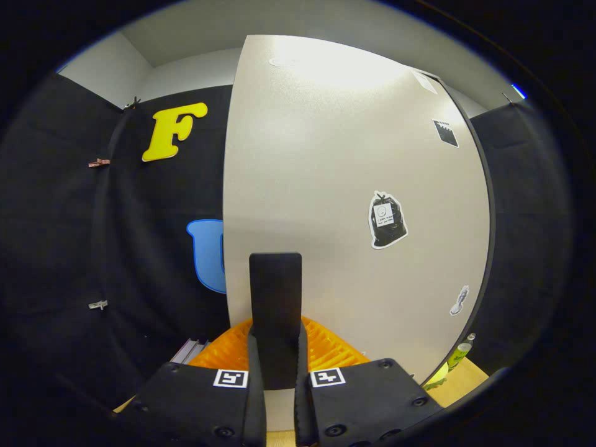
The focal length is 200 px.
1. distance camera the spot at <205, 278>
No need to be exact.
The depth is 24 inches.
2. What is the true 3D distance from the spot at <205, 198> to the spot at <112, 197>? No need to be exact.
Roughly 17 inches.
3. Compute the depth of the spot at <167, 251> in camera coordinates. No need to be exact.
The spot at <167, 251> sits about 23 inches away.
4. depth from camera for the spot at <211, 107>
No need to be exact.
Approximately 24 inches.
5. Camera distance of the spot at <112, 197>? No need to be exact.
Its depth is about 22 inches.
